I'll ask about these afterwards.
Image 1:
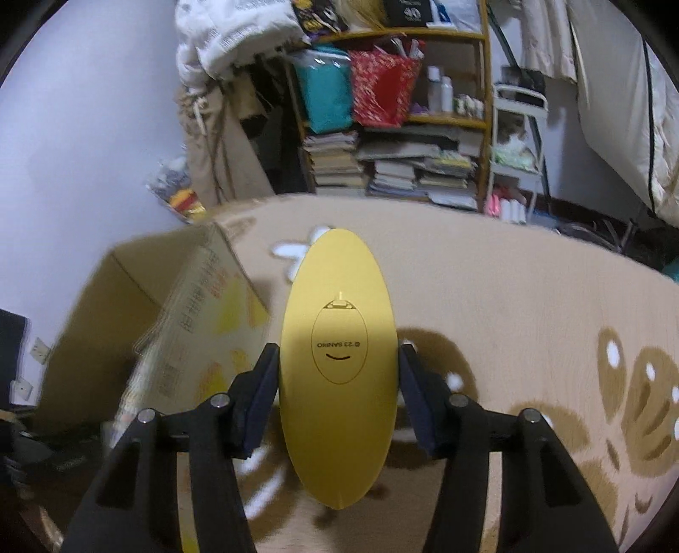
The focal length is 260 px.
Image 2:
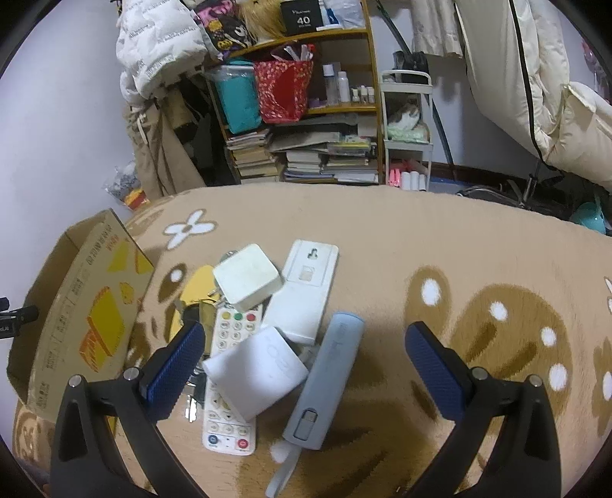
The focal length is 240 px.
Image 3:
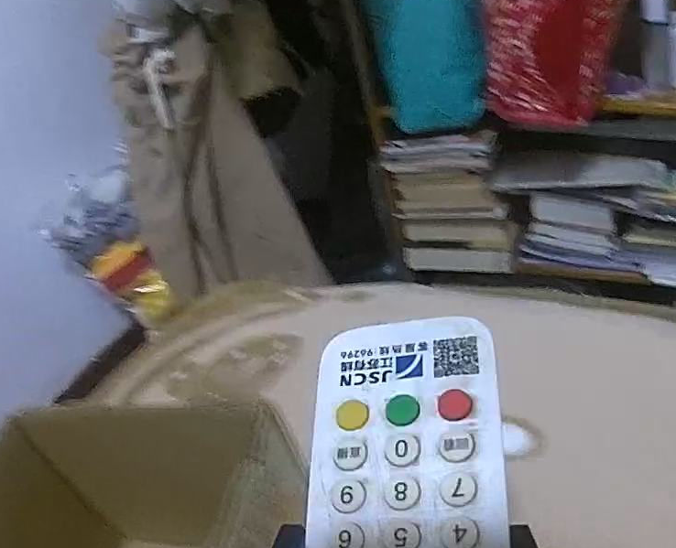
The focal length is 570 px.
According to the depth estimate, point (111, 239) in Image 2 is 20.3 cm from the camera.
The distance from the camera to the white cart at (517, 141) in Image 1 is 63.3 cm.
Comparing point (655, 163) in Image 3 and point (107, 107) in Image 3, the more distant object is point (107, 107) in Image 3.
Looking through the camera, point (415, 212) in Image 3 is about 103.5 cm away.
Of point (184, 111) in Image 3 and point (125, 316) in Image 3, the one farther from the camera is point (125, 316) in Image 3.
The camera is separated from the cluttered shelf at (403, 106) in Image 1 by 64.1 cm.
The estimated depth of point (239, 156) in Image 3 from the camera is 100.7 cm.
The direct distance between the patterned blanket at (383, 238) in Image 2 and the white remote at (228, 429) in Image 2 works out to 24.2 cm.
